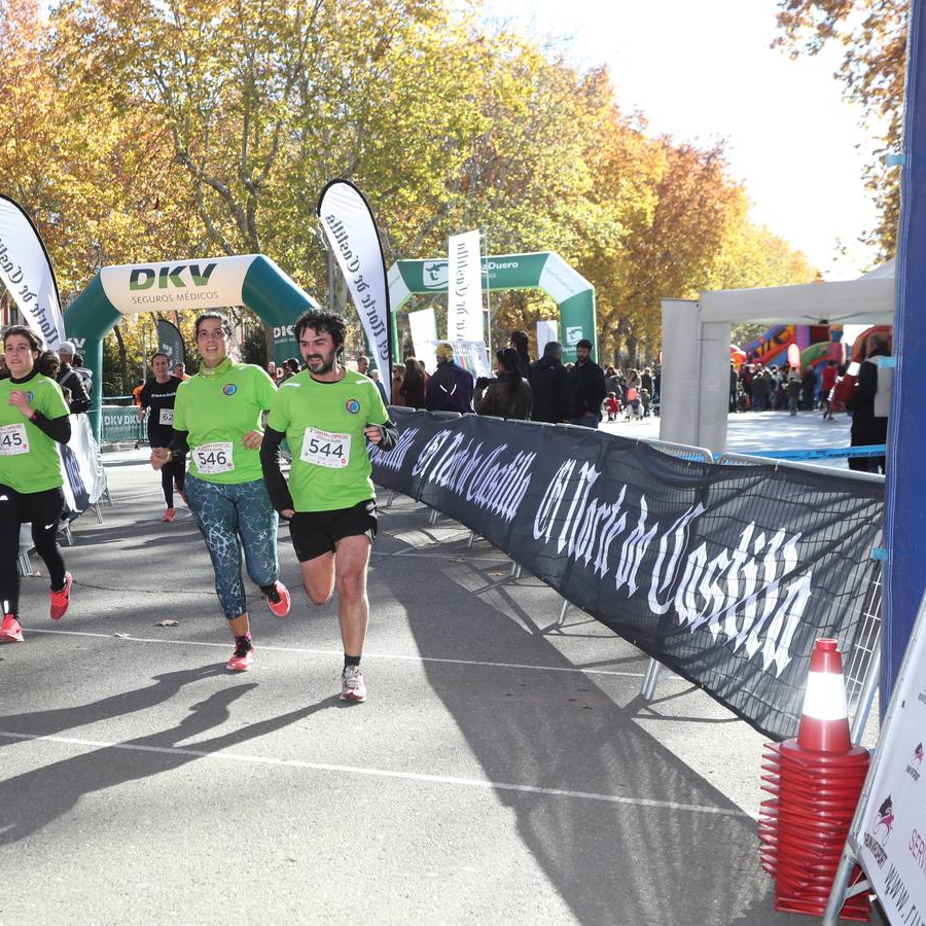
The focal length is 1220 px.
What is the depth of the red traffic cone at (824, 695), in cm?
351.4
